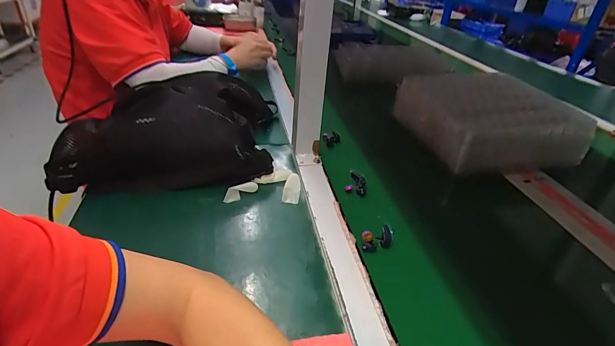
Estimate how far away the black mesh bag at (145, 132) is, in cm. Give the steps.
Opposite edges: (56, 139), (270, 117)
Real span ~ 35.4 cm
Apparent span = sqrt((270 - 56)**2 + (139 - 117)**2) = 215 px
Focal length ~ 350 px
Depth = focal length * real span / apparent span = 350 * 35.4 / 215 = 57.6 cm
